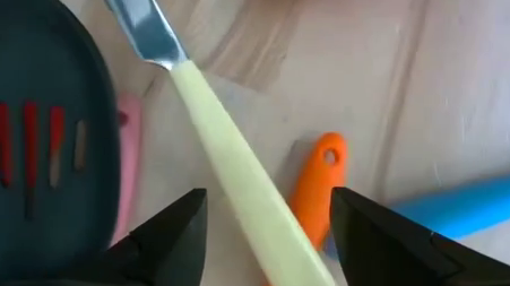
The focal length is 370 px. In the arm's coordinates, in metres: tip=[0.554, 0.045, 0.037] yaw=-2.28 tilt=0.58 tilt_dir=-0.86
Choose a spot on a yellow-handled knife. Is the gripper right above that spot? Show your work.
Yellow-handled knife: at (244, 193)
Where the gripper would land: (268, 212)
Gap right in the image: about -0.008 m
Gap up in the image: about 0.006 m
Image right, in the arm's axes = (cos(yaw), sin(yaw)) = (cos(-2.28), sin(-2.28)) = (-0.651, -0.759)
Image up, in the arm's axes = (-sin(yaw), cos(yaw)) = (0.759, -0.651)
Move = gap right * image right + gap up * image up = -0.008 * (-0.651, -0.759) + 0.006 * (0.759, -0.651) = (0.010, 0.002) m
New position = tip + move = (0.554, 0.045) + (0.010, 0.002) = (0.564, 0.047) m
Distance to move = sqrt(0.010^2 + 0.002^2) = 0.010 m
Lined up (within 0.02 m)? 0.010 < 0.02, so yes
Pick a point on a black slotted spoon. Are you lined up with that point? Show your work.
Black slotted spoon: at (7, 136)
Where the gripper would land: (268, 212)
Gap right in the image: about -0.088 m
Gap up in the image: about 0.024 m
Image right, in the arm's axes = (cos(yaw), sin(yaw)) = (cos(-2.28), sin(-2.28)) = (-0.651, -0.759)
Image up, in the arm's axes = (-sin(yaw), cos(yaw)) = (0.759, -0.651)
Move = gap right * image right + gap up * image up = -0.088 * (-0.651, -0.759) + 0.024 * (0.759, -0.651) = (0.076, 0.051) m
New position = tip + move = (0.554, 0.045) + (0.076, 0.051) = (0.630, 0.096) m
Distance to move = sqrt(0.076^2 + 0.051^2) = 0.092 m
Lined up (within 0.02 m)? 0.092 >= 0.02, so no
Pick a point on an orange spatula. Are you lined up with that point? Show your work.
Orange spatula: at (316, 190)
Where the gripper would land: (268, 212)
Gap right in the image: about 0.022 m
Gap up in the image: about 0.010 m
Image right, in the arm's axes = (cos(yaw), sin(yaw)) = (cos(-2.28), sin(-2.28)) = (-0.651, -0.759)
Image up, in the arm's axes = (-sin(yaw), cos(yaw)) = (0.759, -0.651)
Move = gap right * image right + gap up * image up = 0.022 * (-0.651, -0.759) + 0.010 * (0.759, -0.651) = (-0.007, -0.023) m
New position = tip + move = (0.554, 0.045) + (-0.007, -0.023) = (0.547, 0.022) m
Distance to move = sqrt((-0.007)^2 + (-0.023)^2) = 0.024 m
Lined up (within 0.02 m)? 0.024 >= 0.02, so no
